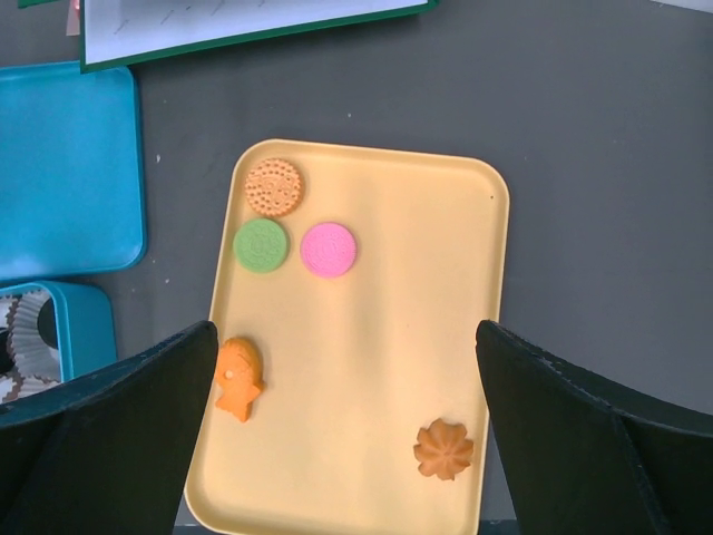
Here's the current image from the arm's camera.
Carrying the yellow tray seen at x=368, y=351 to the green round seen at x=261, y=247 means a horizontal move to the left in the frame.
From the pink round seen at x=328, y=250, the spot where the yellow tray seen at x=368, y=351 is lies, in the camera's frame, 3.2 centimetres right, 7.9 centimetres down and 0.7 centimetres back.
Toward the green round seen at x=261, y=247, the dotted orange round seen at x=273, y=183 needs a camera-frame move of 0.9 centimetres left, 5.2 centimetres down and 0.3 centimetres back.
